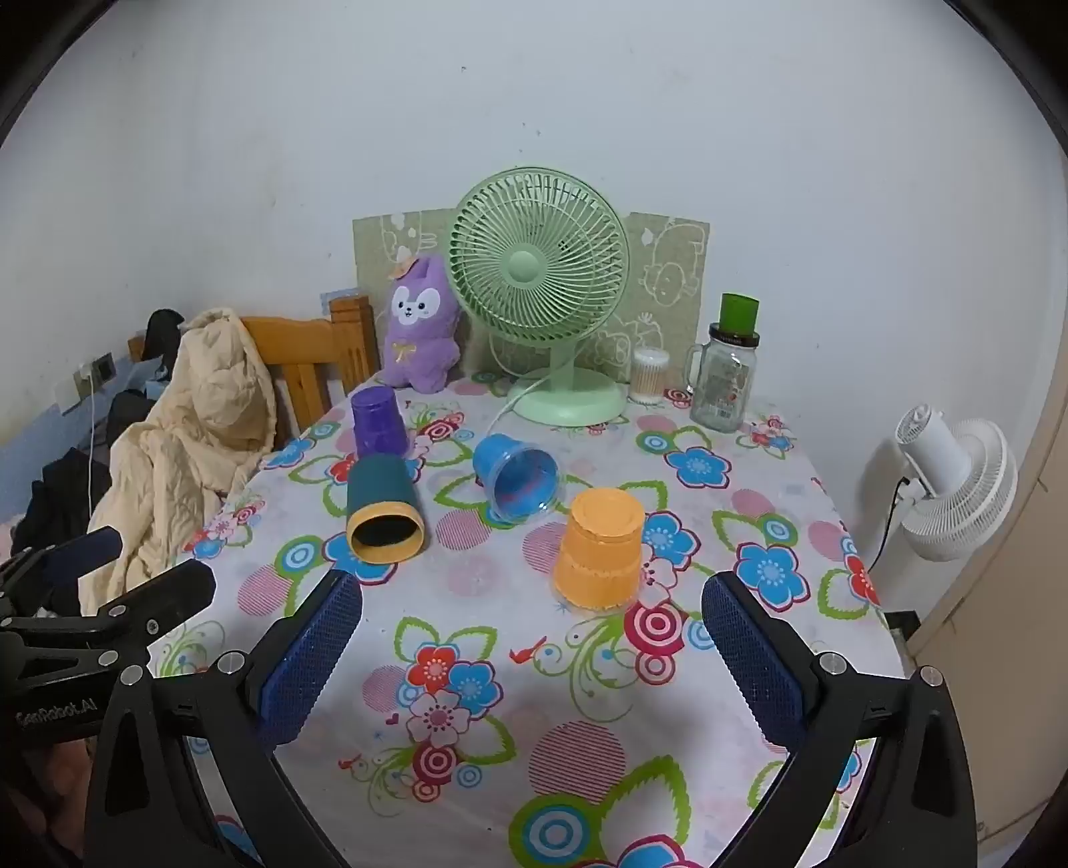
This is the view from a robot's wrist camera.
Operator: Width across the orange cup @ (602, 547), please. In metres, please.
Robot: about 0.059 m
Operator: In this image, which is closer: the orange cup @ (602, 547) or the purple cup @ (380, 421)?
Robot: the orange cup
Operator: What is the distance between the camera and the blue cup @ (516, 479), in metres?
Robot: about 0.420 m
